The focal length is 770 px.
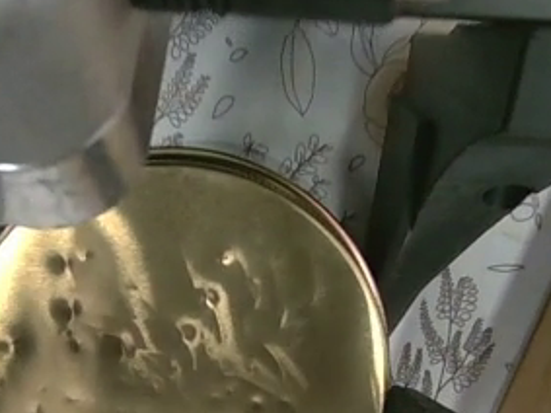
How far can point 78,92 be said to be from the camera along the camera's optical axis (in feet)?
0.140

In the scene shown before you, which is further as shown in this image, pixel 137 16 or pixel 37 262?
pixel 37 262

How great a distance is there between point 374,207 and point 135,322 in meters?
0.077

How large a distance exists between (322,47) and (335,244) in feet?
0.252

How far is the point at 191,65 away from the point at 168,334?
0.086m

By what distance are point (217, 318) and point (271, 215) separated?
21 millimetres

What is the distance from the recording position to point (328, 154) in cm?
20.2

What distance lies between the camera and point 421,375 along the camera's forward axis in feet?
0.683

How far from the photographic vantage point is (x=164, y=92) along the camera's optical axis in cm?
20.2

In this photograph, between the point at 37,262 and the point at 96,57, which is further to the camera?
the point at 37,262

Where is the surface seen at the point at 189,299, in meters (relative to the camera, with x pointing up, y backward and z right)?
(-0.017, -0.137, -0.016)

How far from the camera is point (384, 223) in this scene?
17.7 centimetres

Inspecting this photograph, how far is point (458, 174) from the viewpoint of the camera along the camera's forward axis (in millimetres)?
127

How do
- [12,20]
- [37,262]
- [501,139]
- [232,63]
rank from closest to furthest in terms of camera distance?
1. [12,20]
2. [501,139]
3. [37,262]
4. [232,63]

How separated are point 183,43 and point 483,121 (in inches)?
4.40

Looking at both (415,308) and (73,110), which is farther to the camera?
(415,308)

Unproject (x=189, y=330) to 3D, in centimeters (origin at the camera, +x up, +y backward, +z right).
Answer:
(-2.2, -13.8, -1.6)

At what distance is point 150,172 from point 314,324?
0.040 m

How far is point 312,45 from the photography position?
0.199 m

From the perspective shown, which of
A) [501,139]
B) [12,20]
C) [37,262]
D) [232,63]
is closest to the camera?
[12,20]

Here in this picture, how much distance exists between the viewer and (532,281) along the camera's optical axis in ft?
0.671

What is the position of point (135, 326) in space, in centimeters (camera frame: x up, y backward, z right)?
(-2.2, -13.7, -2.6)

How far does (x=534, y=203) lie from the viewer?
0.202 m
